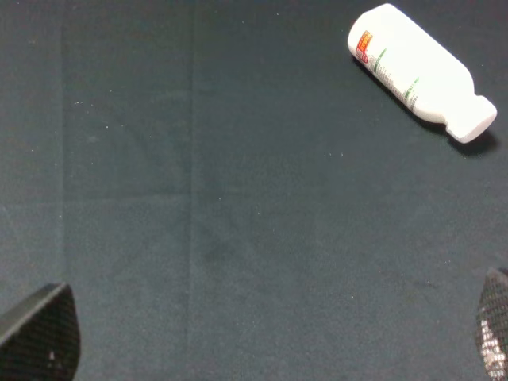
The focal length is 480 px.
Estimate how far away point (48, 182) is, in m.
0.408
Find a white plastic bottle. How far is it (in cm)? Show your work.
Pixel: (418, 71)
Edges: (359, 17), (484, 130)
Size in pixels = √((484 - 359)² + (130 - 17)²) = 169 px
Actual size ≈ 15.4 cm
Depth = focal length × actual size / size in pixels = 480 × 15.4 / 169 = 43.7 cm
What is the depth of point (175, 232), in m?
0.388
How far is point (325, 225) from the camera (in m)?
0.397
